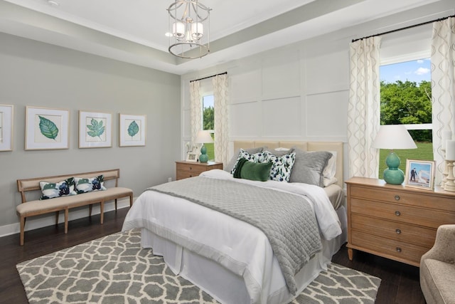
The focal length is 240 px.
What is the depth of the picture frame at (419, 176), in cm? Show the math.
Edge pixels: (419, 160), (419, 188)
Real span ≈ 26.9 cm
Span in pixels = 188 - 160 = 28 px
Distance = focal length * real span / span in pixels = 240 * 26.9 / 28 = 230.6 cm
